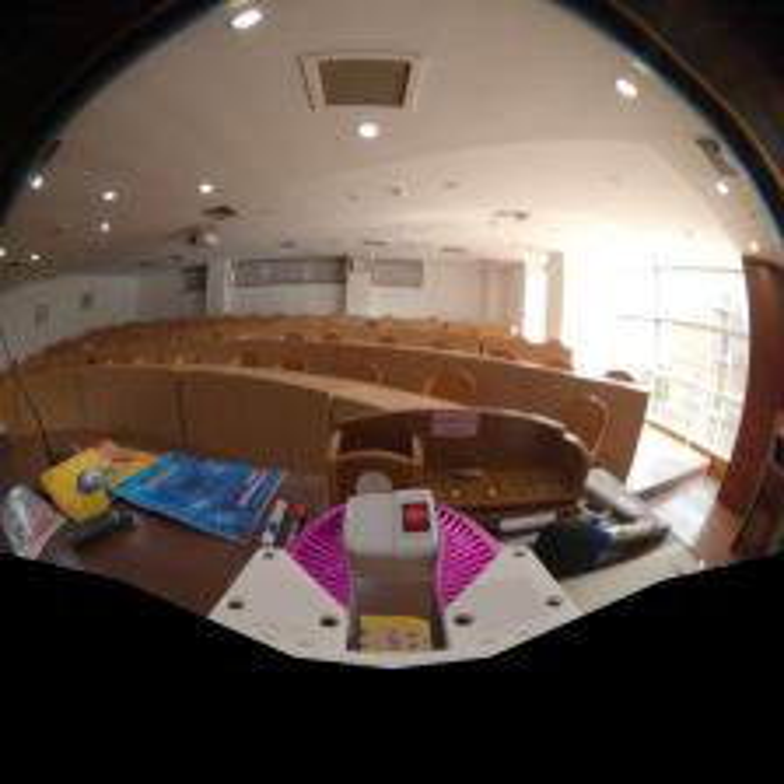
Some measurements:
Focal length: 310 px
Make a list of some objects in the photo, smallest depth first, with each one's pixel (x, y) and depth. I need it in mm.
blue and white marker: [271, 530]; 349 mm
blue book: [222, 498]; 408 mm
wooden chair: [586, 418]; 1618 mm
wooden chair: [369, 372]; 2375 mm
wooden chair: [453, 386]; 2377 mm
wooden chair: [288, 362]; 2813 mm
wooden chair: [246, 358]; 2989 mm
ceiling projector: [204, 236]; 2997 mm

